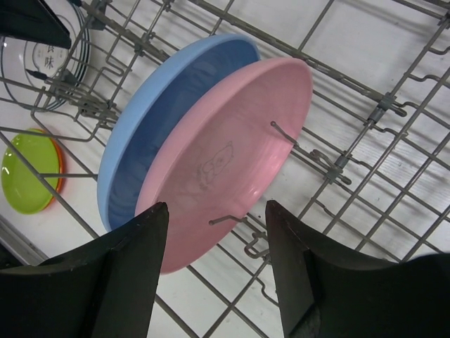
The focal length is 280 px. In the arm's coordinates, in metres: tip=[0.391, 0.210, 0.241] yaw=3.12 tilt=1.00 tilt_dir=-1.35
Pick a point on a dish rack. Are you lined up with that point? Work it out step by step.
Dish rack: at (394, 105)
Spot straight below the gripper: (281, 198)
Gap right in the picture: about 0.125 m
Gap up in the picture: about 0.098 m
Picture right, in the arm's axes = (cos(yaw), sin(yaw)) = (cos(3.12), sin(3.12)) = (-1.000, 0.022)
Picture up, in the arm's axes = (-sin(yaw), cos(yaw)) = (-0.022, -1.000)
Move = gap right * picture right + gap up * picture up = 0.125 * (-1.000, 0.022) + 0.098 * (-0.022, -1.000) = (-0.127, -0.095) m
New position = tip + move = (0.391, 0.210) + (-0.127, -0.095) = (0.264, 0.115) m
Length of the move = sqrt((-0.127)^2 + (-0.095)^2) = 0.159 m
Lined up (within 0.02 m)? 0.159 >= 0.02, so no
